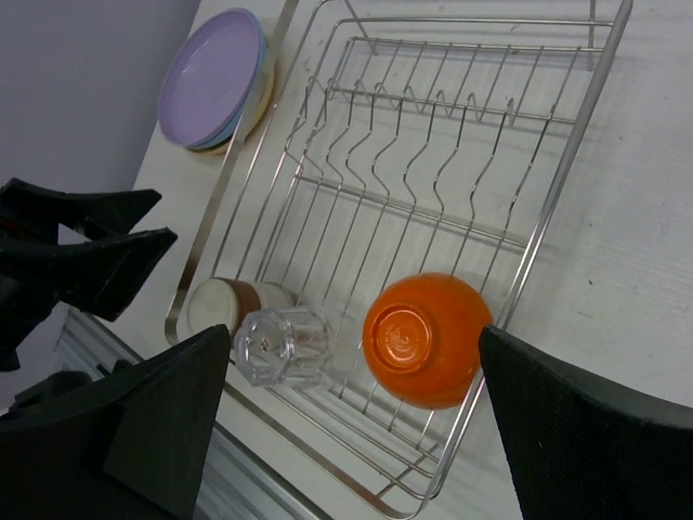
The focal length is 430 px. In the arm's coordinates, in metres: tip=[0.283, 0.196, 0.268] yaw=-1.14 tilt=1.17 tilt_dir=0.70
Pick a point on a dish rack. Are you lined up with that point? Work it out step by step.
Dish rack: at (419, 140)
Going straight down, the gripper lands at: (512, 343)
Error right in the picture ~ -0.076 m
Error up in the picture ~ 0.206 m
Picture right, in the arm's axes = (cos(yaw), sin(yaw)) = (cos(-1.14), sin(-1.14)) = (0.418, -0.909)
Picture up, in the arm's axes = (-sin(yaw), cos(yaw)) = (0.909, 0.418)
Move = error right * picture right + error up * picture up = -0.076 * (0.418, -0.909) + 0.206 * (0.909, 0.418) = (0.155, 0.155) m
Target = tip + move = (0.283, 0.196) + (0.155, 0.155) = (0.438, 0.351) m
Distance to move = sqrt(0.155**2 + 0.155**2) = 0.219 m
Lined up (within 0.02 m)? 0.219 >= 0.02, so no
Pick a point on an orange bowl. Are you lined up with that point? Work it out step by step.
Orange bowl: at (425, 324)
Going straight down, the gripper lands at: (512, 343)
Error right in the picture ~ -0.045 m
Error up in the picture ~ 0.012 m
Picture right, in the arm's axes = (cos(yaw), sin(yaw)) = (cos(-1.14), sin(-1.14)) = (0.418, -0.909)
Picture up, in the arm's axes = (-sin(yaw), cos(yaw)) = (0.909, 0.418)
Move = error right * picture right + error up * picture up = -0.045 * (0.418, -0.909) + 0.012 * (0.909, 0.418) = (-0.008, 0.046) m
Target = tip + move = (0.283, 0.196) + (-0.008, 0.046) = (0.275, 0.242) m
Distance to move = sqrt((-0.008)**2 + 0.046**2) = 0.047 m
Lined up (within 0.02 m)? 0.047 >= 0.02, so no
